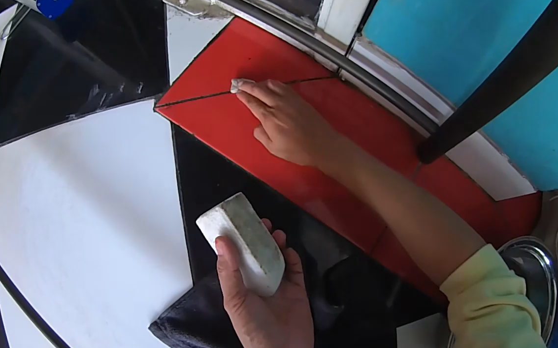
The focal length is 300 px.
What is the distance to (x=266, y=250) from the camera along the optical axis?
10.16 inches

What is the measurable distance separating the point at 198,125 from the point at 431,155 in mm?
338

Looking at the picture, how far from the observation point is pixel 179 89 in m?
0.427

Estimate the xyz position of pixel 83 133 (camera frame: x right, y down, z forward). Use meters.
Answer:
(-0.304, -0.067, 0.402)

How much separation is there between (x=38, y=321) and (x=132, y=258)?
17.0 cm

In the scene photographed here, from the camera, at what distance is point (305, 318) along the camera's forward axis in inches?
10.04

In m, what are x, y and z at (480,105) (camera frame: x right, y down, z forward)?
(0.200, -0.068, 0.246)

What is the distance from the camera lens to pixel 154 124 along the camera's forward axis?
414mm

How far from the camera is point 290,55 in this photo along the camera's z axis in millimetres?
452

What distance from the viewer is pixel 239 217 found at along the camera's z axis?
254mm

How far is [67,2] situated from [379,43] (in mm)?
588

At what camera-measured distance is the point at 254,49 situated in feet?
1.475

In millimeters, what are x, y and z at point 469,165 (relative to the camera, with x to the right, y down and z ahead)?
(306, -15, 414)

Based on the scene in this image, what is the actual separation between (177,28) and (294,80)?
0.709 feet

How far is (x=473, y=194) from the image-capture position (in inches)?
17.91

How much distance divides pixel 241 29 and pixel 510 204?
0.539 m

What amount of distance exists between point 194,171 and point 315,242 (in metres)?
0.191

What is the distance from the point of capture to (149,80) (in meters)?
0.731
